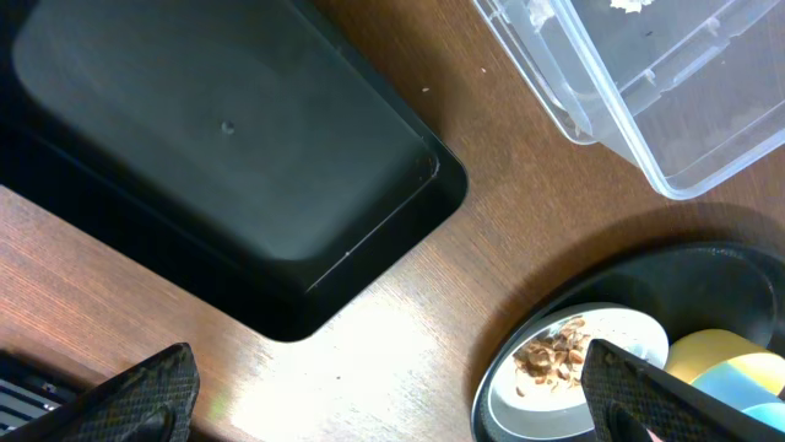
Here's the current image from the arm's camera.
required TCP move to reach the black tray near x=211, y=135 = 12.0 cm to the left, then 0.8 cm up, then 18.9 cm forward
